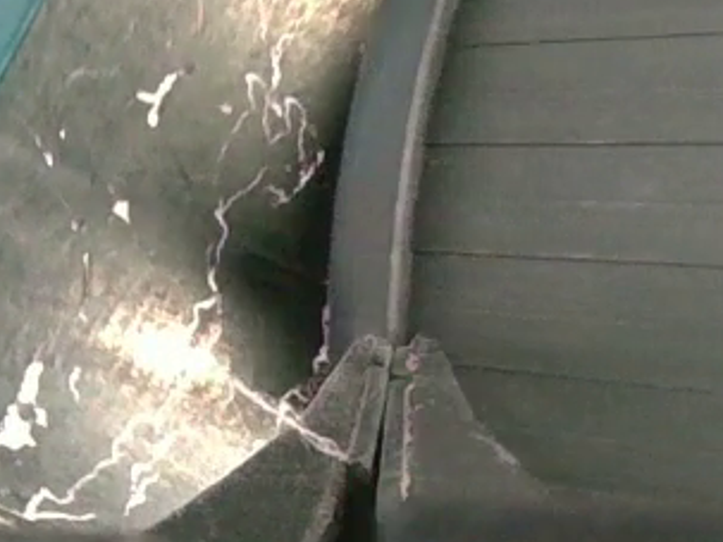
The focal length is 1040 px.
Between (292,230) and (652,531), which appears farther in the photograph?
(292,230)

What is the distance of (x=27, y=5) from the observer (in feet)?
0.989

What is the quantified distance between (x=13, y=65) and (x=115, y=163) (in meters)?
0.040

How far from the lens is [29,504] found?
32.3cm

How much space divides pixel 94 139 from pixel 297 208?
63mm

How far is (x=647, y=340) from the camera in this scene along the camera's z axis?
0.139 meters

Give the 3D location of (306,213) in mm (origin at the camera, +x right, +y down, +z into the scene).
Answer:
(-16, -18, 318)

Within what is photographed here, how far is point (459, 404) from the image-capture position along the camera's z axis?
0.377 feet

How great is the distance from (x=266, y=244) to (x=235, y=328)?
2.7cm

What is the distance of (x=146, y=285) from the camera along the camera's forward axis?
0.317m

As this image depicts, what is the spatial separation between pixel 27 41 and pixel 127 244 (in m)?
0.065

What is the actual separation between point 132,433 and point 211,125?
97mm

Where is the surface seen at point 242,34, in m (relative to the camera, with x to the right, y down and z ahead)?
(-0.035, -0.070, 0.309)

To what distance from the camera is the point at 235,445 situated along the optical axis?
326 mm

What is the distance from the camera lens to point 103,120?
1.015ft

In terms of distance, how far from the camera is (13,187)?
310 mm

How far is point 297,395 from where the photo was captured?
0.326m

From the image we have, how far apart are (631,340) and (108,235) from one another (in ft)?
0.683

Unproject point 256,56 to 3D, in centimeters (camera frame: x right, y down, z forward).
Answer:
(-3.1, -6.4, 31.0)
